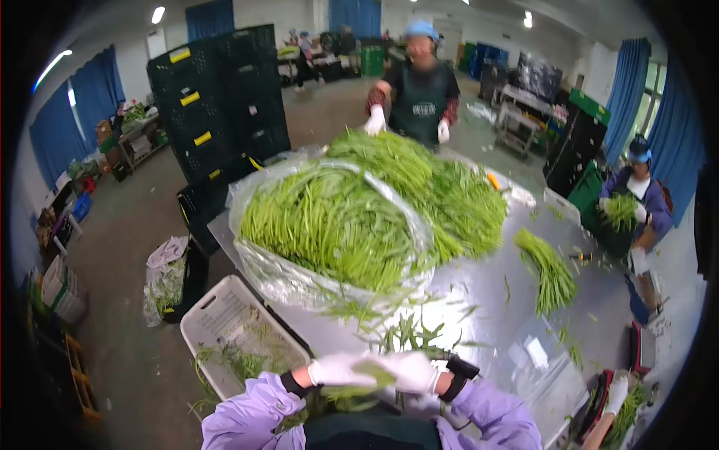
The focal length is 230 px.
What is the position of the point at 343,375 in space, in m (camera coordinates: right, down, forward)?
(-0.035, 0.277, 0.349)

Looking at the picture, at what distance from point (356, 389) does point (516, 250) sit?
826mm

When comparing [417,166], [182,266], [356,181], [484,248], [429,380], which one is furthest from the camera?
[182,266]

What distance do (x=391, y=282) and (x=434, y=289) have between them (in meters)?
0.150

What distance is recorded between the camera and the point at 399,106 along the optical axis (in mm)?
1359

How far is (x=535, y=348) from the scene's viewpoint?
529 mm

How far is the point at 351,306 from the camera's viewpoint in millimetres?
658

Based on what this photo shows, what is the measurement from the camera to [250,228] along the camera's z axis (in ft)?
2.156

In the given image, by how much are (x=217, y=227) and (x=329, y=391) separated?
2.703 ft

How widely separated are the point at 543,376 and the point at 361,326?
684 mm

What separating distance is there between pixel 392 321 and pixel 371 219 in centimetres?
31.9

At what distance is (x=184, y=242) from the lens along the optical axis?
4.667ft

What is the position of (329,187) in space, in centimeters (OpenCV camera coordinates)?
(-9.7, -10.2, 67.1)

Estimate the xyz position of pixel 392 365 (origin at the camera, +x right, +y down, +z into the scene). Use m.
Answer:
(0.056, 0.266, 0.366)

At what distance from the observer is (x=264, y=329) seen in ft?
3.493

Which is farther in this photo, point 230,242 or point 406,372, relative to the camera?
point 230,242

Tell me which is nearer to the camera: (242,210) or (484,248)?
(242,210)

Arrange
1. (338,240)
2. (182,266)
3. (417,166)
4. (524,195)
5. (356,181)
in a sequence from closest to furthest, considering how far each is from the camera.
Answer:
(338,240) → (356,181) → (417,166) → (524,195) → (182,266)

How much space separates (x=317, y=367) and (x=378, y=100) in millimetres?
1210

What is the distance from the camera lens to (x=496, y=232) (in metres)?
0.808

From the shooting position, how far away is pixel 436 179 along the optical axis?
92.6 centimetres

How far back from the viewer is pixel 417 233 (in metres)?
0.778
